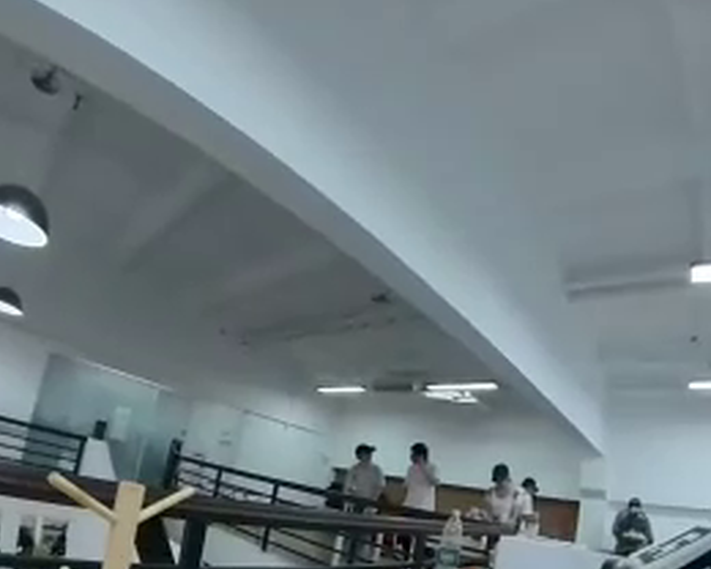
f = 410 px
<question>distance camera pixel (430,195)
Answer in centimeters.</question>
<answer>The camera is separated from pixel (430,195) by 234.3 cm.</answer>
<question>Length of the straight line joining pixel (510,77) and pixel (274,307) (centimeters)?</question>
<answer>The vector from pixel (510,77) to pixel (274,307) has a length of 457.8 cm.</answer>
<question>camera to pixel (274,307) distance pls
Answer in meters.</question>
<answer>The camera is separated from pixel (274,307) by 6.276 m.</answer>
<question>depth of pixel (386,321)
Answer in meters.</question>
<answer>The camera sees pixel (386,321) at a depth of 5.630 m.</answer>
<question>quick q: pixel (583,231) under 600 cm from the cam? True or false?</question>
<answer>True.</answer>
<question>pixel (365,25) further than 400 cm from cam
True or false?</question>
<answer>False.</answer>
